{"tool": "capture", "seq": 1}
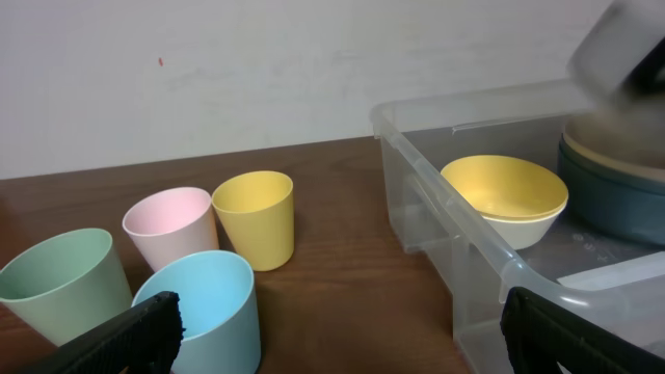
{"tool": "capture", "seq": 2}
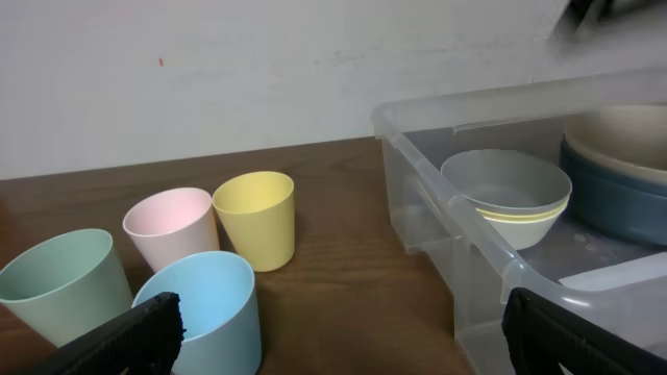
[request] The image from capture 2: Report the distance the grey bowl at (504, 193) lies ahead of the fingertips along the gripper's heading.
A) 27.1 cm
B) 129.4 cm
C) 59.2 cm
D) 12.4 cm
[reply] A
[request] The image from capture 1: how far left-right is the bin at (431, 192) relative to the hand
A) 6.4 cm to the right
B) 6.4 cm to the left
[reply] A
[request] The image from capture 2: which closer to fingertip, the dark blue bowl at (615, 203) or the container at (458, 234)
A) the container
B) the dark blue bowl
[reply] A
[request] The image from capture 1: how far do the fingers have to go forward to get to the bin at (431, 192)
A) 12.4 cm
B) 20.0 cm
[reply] A
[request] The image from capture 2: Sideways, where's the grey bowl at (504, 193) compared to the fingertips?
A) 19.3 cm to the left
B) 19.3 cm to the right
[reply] B
